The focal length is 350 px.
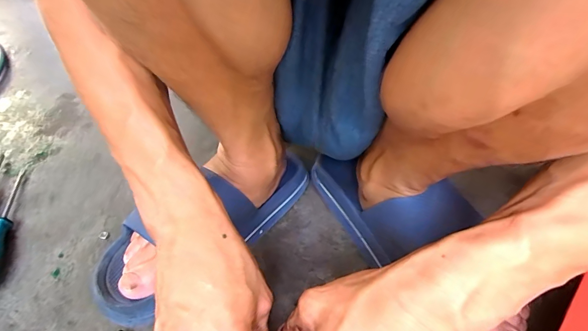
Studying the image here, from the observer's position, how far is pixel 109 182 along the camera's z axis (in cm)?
45.6

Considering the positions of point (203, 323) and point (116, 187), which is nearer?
point (203, 323)

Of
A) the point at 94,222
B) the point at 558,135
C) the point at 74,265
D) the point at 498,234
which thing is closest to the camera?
the point at 558,135

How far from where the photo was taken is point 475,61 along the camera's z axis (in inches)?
5.18

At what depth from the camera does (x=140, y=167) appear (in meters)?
0.244

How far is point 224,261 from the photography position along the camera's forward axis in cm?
23.3

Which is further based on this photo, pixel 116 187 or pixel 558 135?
pixel 116 187

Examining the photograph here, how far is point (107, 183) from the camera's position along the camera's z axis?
1.492 feet

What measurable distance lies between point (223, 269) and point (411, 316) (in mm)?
120

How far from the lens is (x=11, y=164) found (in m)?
0.473

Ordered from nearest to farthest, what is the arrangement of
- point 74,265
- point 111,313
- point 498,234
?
point 498,234 → point 111,313 → point 74,265

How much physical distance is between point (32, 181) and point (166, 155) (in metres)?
0.336

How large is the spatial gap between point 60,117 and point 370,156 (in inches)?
20.67

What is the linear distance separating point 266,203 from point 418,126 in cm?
23.6

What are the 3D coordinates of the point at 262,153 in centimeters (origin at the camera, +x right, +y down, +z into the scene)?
(-3.2, -1.2, 34.7)

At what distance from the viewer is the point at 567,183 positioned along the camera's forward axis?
0.220 meters

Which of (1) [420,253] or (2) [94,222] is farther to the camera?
(2) [94,222]

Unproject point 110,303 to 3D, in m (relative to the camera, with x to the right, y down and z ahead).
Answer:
(-0.159, 0.119, 0.288)

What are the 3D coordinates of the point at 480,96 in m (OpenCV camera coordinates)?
(0.072, -0.027, 0.141)

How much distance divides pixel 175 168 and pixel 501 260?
0.210m

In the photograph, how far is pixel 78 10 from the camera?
0.244 meters

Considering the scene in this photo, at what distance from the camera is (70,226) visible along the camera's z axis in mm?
396

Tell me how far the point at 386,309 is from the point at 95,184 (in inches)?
16.05
